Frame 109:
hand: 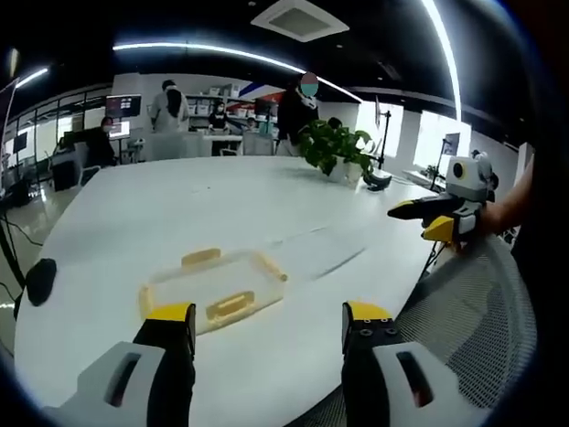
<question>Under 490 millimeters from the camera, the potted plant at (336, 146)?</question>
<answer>nope</answer>
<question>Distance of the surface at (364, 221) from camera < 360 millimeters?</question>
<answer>nope</answer>
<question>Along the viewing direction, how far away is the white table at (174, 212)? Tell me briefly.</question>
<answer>403 millimeters or so.</answer>
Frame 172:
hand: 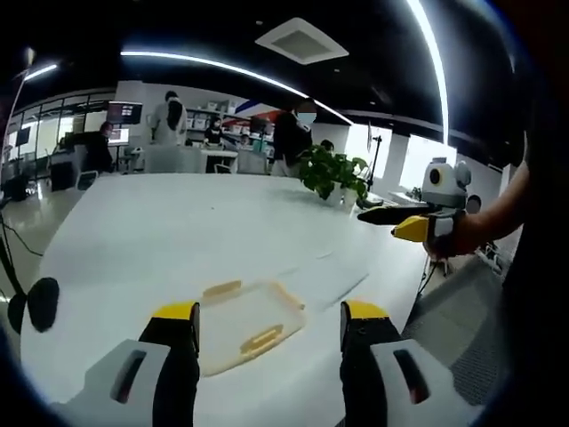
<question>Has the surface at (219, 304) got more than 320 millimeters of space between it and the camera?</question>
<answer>nope</answer>
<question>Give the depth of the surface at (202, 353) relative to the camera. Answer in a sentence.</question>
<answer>Its depth is about 158 millimeters.</answer>
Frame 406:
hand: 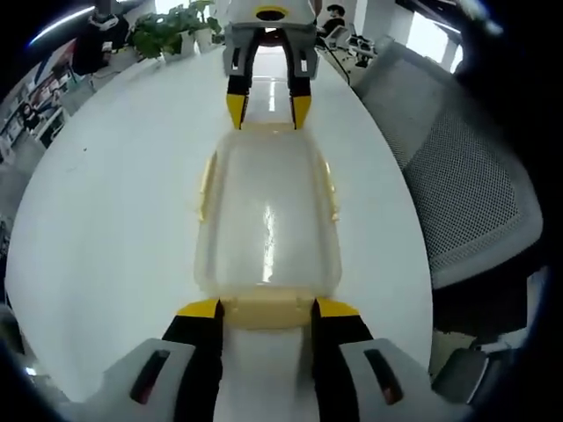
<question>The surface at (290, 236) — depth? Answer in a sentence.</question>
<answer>It's 139 millimeters away.</answer>
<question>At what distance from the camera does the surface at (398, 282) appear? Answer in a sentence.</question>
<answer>That's 137 millimeters.</answer>
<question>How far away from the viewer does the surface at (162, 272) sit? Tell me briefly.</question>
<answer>Maybe 137 millimeters.</answer>
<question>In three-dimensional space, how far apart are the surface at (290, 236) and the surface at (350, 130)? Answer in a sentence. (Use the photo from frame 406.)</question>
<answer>My estimate is 196 millimeters.</answer>
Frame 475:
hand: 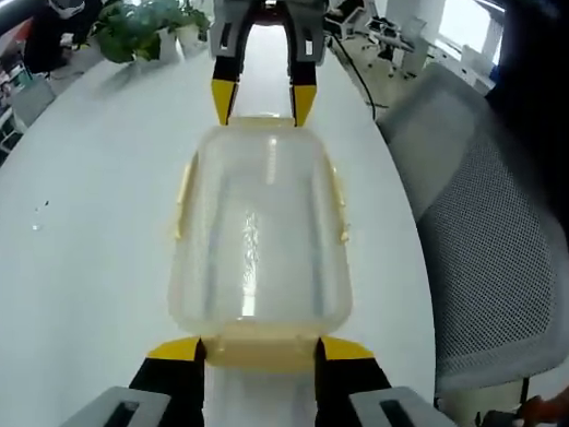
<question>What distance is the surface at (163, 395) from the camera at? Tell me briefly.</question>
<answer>Roughly 51 millimeters from the viewpoint.</answer>
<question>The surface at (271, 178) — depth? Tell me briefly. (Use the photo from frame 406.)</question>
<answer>Roughly 162 millimeters from the viewpoint.</answer>
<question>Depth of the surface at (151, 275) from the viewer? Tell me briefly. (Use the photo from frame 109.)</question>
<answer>Depth: 220 millimeters.</answer>
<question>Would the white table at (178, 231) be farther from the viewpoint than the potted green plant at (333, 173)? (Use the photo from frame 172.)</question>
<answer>nope</answer>
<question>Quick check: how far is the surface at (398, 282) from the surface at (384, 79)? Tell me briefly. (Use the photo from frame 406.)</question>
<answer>394 millimeters</answer>
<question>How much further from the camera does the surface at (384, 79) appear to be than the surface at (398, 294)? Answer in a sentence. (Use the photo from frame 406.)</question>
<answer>The surface at (384, 79) sits 136 millimeters further back.</answer>
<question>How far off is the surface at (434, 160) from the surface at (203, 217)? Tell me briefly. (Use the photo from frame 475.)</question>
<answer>Roughly 328 millimeters.</answer>
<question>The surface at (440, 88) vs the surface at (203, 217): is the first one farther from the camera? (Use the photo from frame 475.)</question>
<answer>yep</answer>
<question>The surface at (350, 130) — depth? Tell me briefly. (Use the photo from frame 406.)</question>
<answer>Estimated at 237 millimeters.</answer>
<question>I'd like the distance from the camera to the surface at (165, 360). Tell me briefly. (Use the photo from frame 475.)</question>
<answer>Depth: 72 millimeters.</answer>
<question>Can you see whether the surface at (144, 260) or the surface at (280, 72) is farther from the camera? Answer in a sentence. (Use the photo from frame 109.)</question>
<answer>It would be the surface at (280, 72).</answer>
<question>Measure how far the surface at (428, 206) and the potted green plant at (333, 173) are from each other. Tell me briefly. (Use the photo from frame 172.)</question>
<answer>Around 621 millimeters, point to point.</answer>
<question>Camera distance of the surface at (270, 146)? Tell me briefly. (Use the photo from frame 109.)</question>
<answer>About 2972 millimeters.</answer>
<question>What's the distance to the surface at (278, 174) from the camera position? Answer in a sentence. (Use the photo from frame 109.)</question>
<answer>The camera is 866 millimeters from the surface at (278, 174).</answer>
